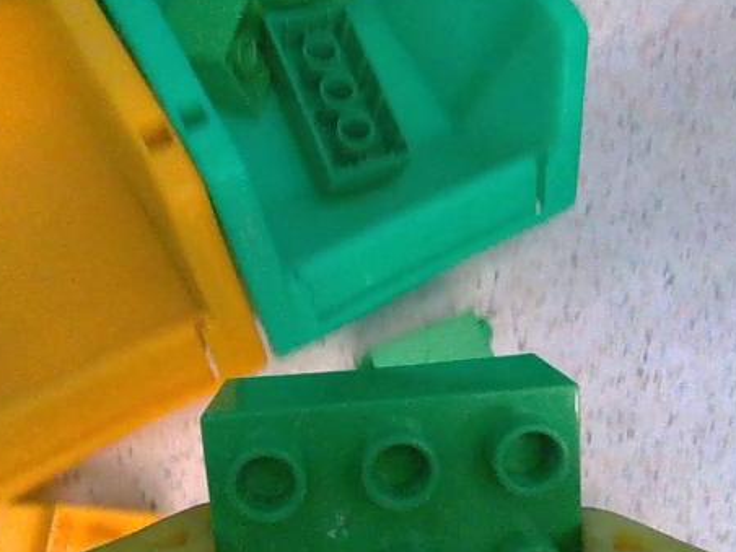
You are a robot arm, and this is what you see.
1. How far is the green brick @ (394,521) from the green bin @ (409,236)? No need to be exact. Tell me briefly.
Going straight from the green brick @ (394,521) to the green bin @ (409,236) covers 5 inches.
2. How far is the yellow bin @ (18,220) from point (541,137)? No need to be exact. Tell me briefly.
Going straight from the yellow bin @ (18,220) to point (541,137) covers 7 inches.
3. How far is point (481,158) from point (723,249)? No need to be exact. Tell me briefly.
Going straight from point (481,158) to point (723,249) covers 5 inches.
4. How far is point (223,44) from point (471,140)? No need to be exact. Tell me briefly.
Going straight from point (223,44) to point (471,140) covers 4 inches.
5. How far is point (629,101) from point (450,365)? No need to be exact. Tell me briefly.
Going straight from point (629,101) to point (450,365) covers 9 inches.
